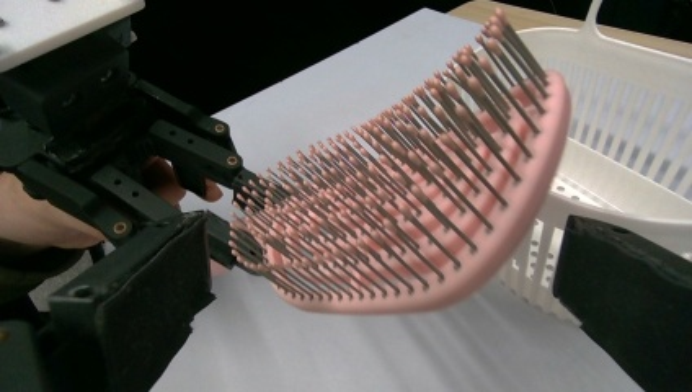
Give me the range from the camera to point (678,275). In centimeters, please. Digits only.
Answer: 6.1
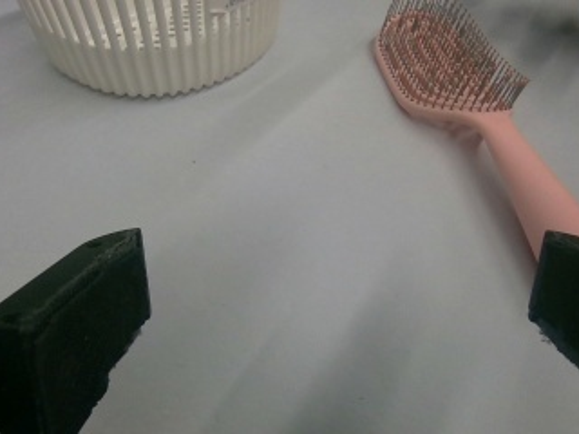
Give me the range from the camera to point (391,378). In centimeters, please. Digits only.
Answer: 14.3
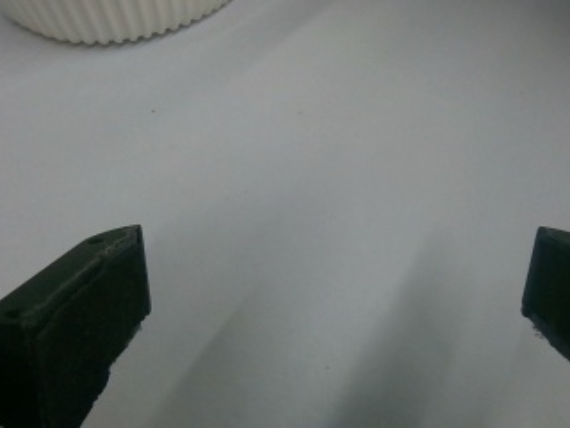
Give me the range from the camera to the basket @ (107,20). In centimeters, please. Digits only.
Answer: 18.8
